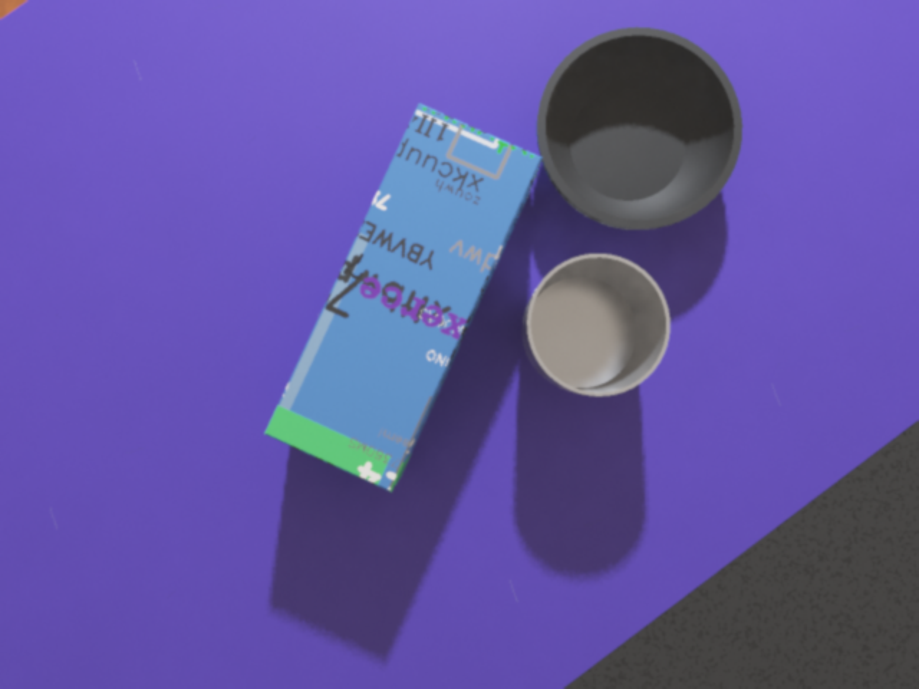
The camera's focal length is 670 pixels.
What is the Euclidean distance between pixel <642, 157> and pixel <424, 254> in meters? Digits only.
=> 0.125
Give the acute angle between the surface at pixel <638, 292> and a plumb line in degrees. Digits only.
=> 2
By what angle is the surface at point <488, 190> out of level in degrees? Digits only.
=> 0
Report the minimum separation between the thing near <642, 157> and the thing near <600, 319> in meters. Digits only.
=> 0.019
